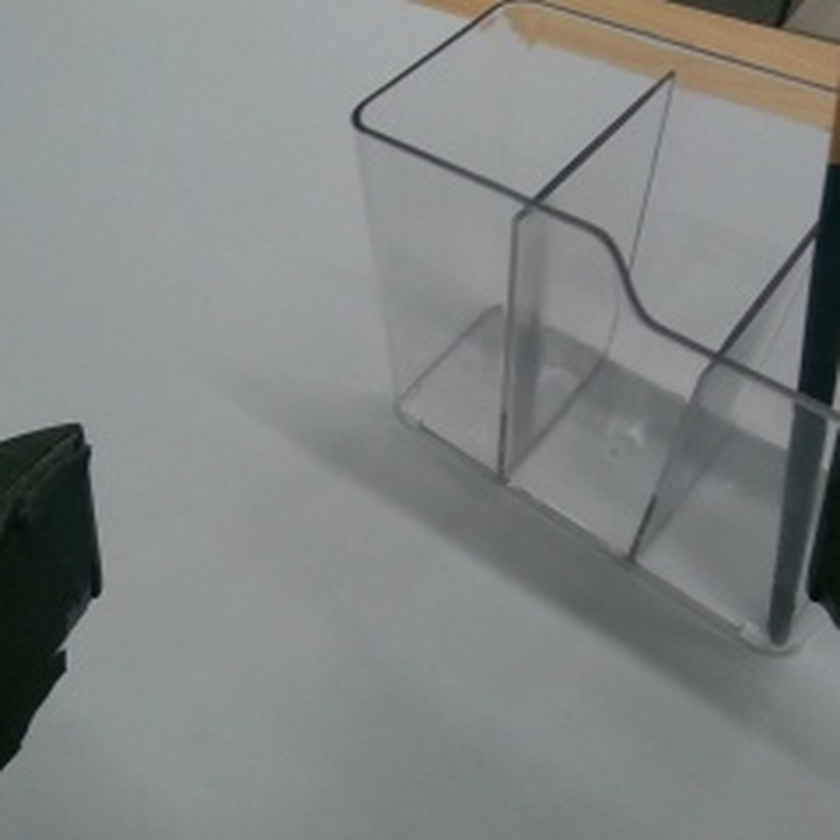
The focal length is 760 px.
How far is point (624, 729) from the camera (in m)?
0.18
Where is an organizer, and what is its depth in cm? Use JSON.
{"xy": [596, 159], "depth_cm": 15.2}
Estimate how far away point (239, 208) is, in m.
0.30
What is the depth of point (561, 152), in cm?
19.4
